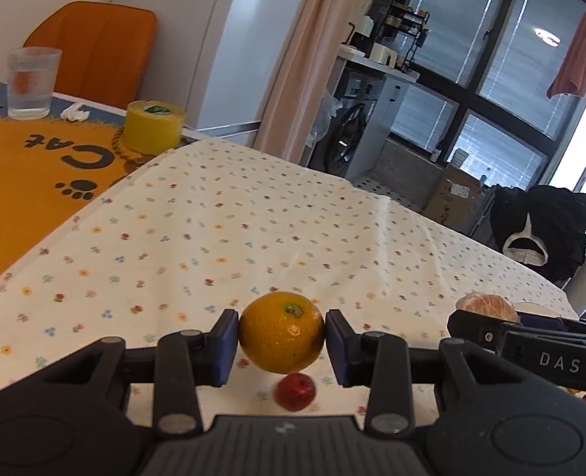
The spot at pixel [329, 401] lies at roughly 224 millimeters from the camera.
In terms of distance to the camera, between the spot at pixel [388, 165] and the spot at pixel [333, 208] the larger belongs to the spot at pixel [388, 165].
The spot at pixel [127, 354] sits 91 millimeters from the camera.
